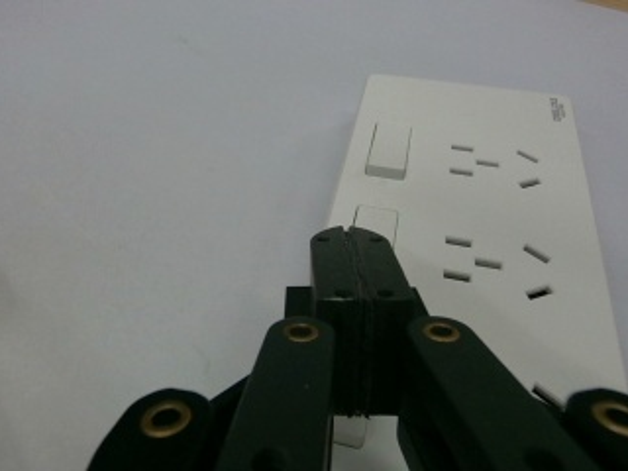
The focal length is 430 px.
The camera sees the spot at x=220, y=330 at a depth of 14.2 centimetres.
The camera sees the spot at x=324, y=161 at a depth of 18.9 centimetres.
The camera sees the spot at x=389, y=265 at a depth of 8.9 centimetres.
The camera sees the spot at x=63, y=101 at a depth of 22.1 centimetres.
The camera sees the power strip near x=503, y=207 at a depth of 14.1 centimetres.
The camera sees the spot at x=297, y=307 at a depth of 9.0 centimetres.
